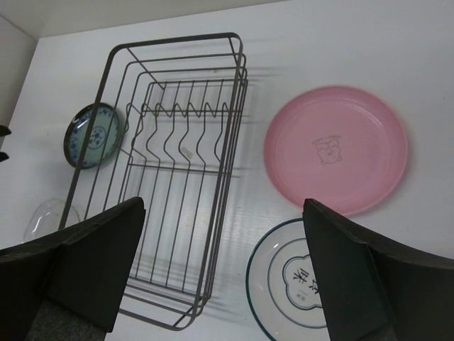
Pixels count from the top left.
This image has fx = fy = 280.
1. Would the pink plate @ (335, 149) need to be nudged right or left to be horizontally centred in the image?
Left
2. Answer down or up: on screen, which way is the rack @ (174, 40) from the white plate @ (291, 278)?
Up
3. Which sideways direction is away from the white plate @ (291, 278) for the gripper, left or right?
Left
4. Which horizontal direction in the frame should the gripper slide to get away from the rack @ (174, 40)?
Right
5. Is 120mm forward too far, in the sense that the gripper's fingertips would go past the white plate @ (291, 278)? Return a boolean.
True
